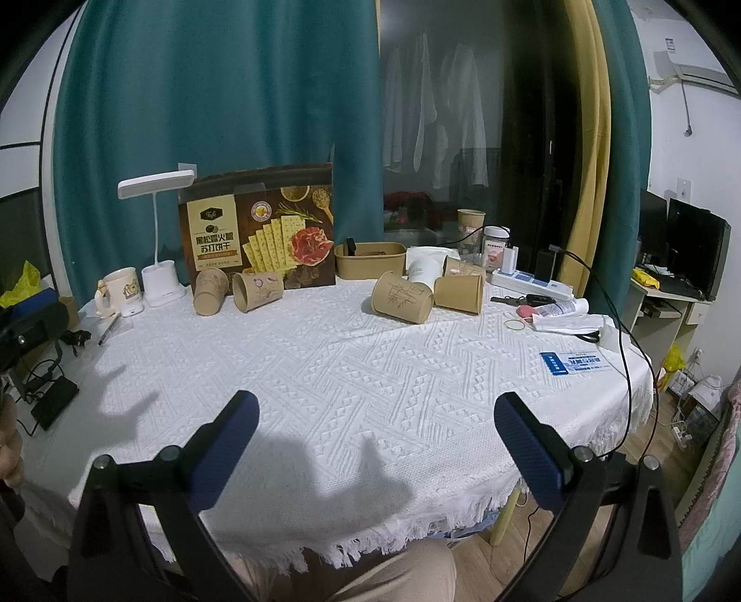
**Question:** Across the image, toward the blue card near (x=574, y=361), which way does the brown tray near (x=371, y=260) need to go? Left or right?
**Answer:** Right

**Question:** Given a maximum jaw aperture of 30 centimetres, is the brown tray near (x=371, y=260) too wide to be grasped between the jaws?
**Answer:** No

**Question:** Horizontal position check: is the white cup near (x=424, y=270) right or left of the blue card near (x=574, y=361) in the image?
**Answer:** Left

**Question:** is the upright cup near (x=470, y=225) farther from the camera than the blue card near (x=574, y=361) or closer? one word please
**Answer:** Farther

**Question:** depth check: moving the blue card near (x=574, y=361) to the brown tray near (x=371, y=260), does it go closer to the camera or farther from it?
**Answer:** Farther

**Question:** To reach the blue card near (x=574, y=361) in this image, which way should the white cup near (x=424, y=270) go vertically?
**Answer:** Down

